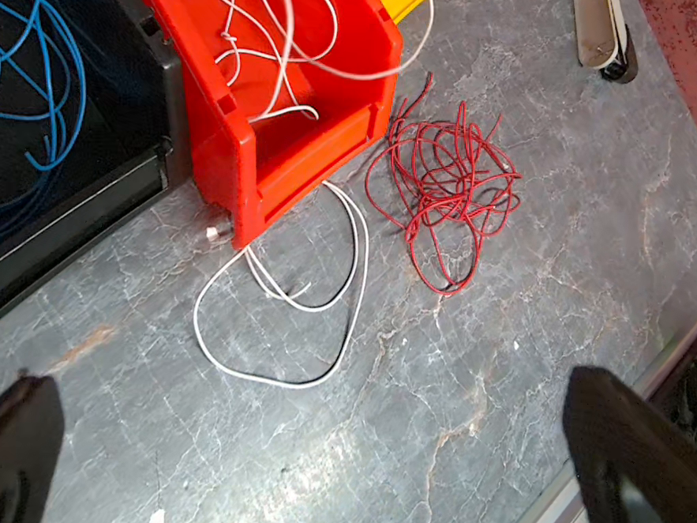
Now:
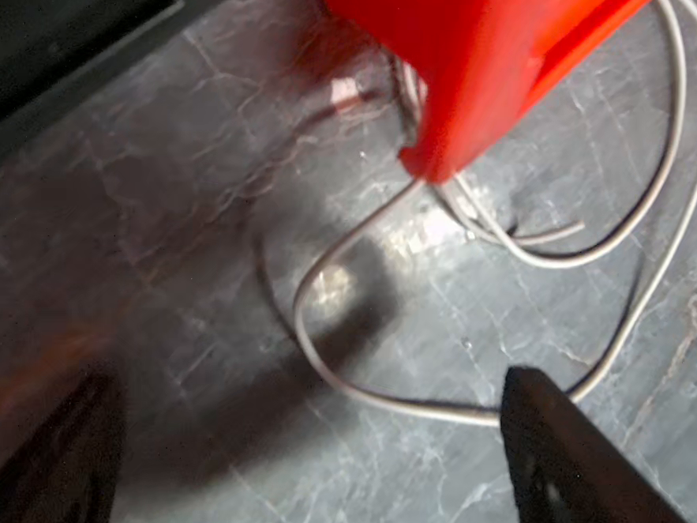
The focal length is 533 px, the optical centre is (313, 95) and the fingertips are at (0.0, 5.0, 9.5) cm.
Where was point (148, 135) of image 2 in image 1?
[137, 247]
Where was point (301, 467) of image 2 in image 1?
[195, 403]
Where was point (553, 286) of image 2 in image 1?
[308, 321]
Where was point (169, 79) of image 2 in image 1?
[145, 226]
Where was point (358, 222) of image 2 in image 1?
[218, 286]
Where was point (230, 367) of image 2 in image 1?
[165, 349]
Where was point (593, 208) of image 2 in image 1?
[323, 286]
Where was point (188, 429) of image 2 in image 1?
[147, 377]
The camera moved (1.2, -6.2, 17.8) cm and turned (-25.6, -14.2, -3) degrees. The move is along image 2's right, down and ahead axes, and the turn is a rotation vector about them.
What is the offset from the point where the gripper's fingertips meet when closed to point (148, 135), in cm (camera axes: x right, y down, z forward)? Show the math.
Same point in image 1: (137, 247)
Lens distortion: small, but non-square pixels can throw off triangulation
Depth by eye ~ 9.7 cm
Right of the camera = (x - centre x) * depth / focal length = (148 - 313) * 9.7 / 533 = -3.0 cm
Down from the camera = (y - centre y) * depth / focal length = (135 - 95) * 9.7 / 533 = 0.7 cm
Offset = (right, down, depth) - fingertips = (-3.0, 0.7, 9.7) - (0.0, 5.0, 9.5) = (-3.0, -4.3, 0.2) cm
Between the fingers? no
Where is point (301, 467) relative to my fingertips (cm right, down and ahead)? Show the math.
Same point in image 1: (195, 403)
Lens distortion: small
Without the rotation = (195, 403) rotated by (25.6, 14.2, 3) degrees = (330, 130)
Parallax in y = 130 - 467 = -337 px
Pixels from centre = 130 - 95 = 35 px
Depth = (focal length * move down - pixels from centre * move ahead) / parallax = (533 * (-6.2) - 35 * 17.8) / (-337) = (-3304.6 - 623) / (-337) = -3927.6 / (-337) = 11.7 cm
Right of the camera ~ -0.2 cm
Down from the camera ~ 7.7 cm
Offset = (right, down, depth) - fingertips = (-0.2, 7.7, 11.7) - (0.0, 5.0, 9.5) = (-0.2, 2.7, 2.2) cm
Between the fingers? no
